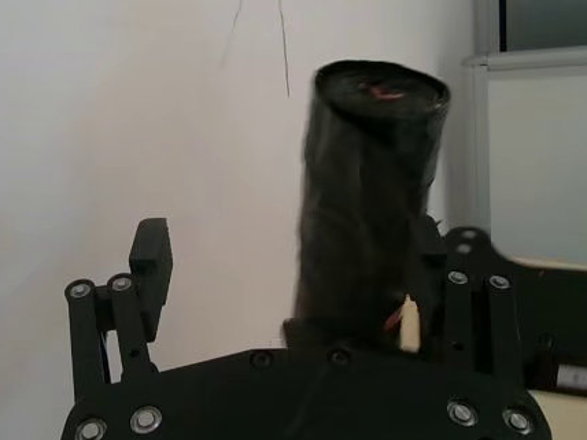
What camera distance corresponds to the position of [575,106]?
984mm

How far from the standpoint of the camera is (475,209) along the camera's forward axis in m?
1.135

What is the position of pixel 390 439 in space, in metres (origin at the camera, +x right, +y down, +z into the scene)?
(0.019, 0.044, 0.111)

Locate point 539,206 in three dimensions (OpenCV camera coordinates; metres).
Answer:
(0.479, -0.028, 1.070)

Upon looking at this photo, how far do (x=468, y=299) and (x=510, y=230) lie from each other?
103.5cm

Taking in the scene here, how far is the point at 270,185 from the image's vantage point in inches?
17.03

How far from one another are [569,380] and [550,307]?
0.082ft

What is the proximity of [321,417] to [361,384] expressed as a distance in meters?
0.012

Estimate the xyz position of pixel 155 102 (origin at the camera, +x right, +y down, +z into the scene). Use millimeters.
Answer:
(-80, -68, 306)

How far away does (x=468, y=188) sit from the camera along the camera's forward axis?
1.131 meters

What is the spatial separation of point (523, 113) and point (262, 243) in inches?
31.14

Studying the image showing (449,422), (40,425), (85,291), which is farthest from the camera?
(40,425)

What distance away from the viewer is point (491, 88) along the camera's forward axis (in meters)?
1.043

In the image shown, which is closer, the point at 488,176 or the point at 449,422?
the point at 449,422

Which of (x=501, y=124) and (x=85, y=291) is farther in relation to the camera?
(x=501, y=124)

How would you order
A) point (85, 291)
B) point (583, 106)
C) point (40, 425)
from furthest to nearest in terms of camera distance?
point (583, 106), point (40, 425), point (85, 291)

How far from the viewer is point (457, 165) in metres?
1.128

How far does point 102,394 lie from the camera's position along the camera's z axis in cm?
11.7

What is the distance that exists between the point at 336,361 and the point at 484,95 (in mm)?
1033

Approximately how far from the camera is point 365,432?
0.112 meters

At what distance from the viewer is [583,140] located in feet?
3.268
